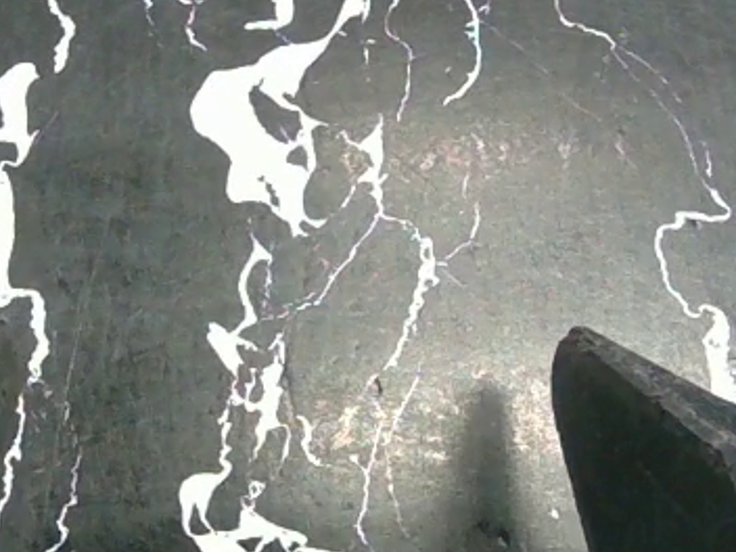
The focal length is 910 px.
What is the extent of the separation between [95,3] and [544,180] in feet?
0.339

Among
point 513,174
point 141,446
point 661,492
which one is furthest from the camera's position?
point 513,174

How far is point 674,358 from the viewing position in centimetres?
18.2

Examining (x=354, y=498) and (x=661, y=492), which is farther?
(x=354, y=498)

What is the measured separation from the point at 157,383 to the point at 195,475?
0.019 m

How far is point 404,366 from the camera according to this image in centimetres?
17.6

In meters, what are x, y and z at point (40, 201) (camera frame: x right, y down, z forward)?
(-0.066, -0.015, 0.177)

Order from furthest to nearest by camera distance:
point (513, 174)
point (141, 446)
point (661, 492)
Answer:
point (513, 174), point (141, 446), point (661, 492)

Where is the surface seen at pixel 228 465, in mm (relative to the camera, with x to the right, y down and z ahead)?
(-26, 35, 167)

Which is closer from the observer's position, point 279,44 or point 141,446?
point 141,446

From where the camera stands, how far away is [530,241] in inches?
7.29

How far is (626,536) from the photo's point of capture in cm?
12.4

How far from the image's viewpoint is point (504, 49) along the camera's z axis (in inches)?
7.75

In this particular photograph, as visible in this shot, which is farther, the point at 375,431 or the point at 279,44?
the point at 279,44

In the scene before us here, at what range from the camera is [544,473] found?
0.567ft

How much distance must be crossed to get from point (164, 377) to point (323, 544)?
4.3 centimetres

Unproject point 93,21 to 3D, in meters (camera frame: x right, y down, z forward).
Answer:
(-0.059, -0.055, 0.189)

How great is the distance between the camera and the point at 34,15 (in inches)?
7.41

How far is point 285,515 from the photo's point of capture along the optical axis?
16.6 centimetres

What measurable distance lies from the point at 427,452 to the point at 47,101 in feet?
0.344

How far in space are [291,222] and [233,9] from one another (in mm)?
51

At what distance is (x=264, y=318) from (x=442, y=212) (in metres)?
0.042

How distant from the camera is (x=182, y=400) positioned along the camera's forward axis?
169 millimetres
